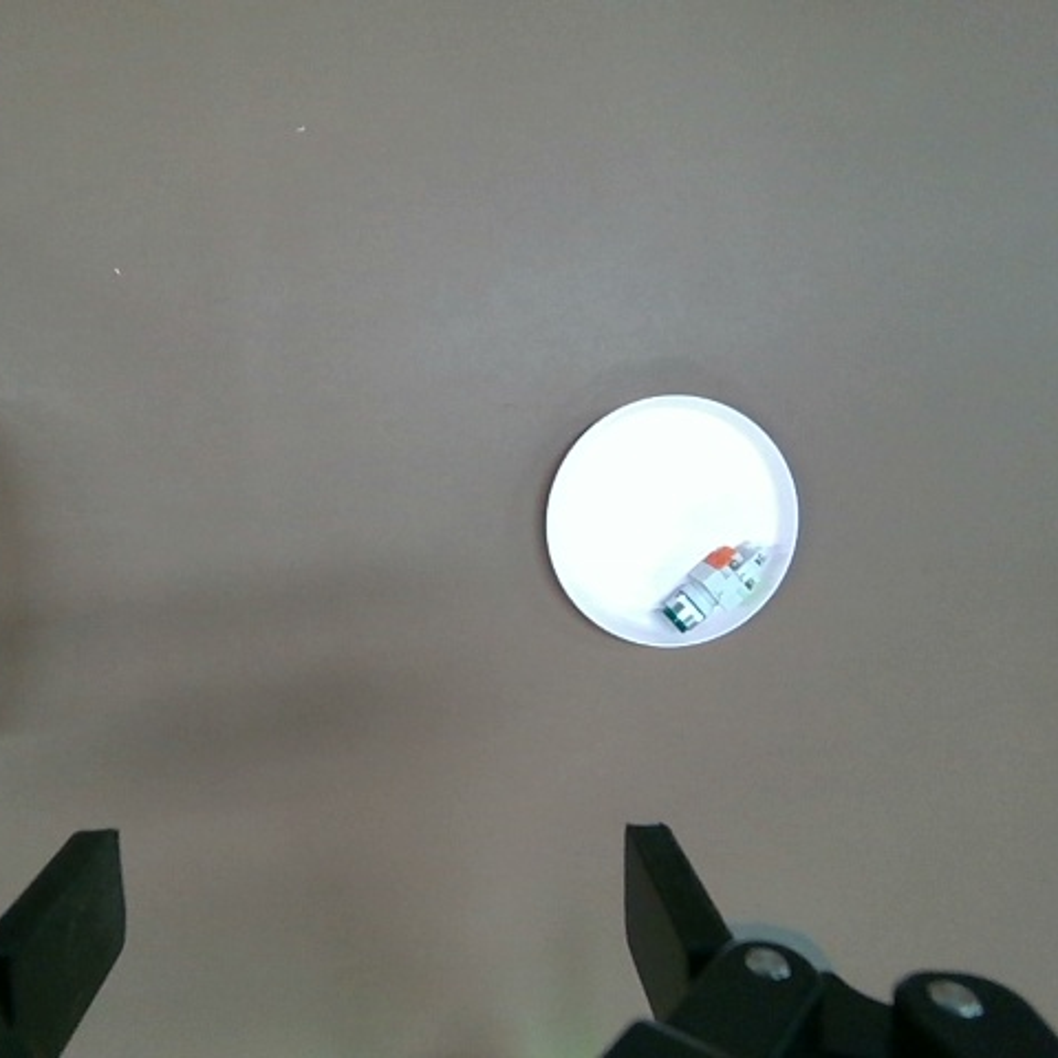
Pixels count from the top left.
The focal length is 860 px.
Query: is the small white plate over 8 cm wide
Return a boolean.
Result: True
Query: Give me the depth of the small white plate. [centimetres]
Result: 62.8
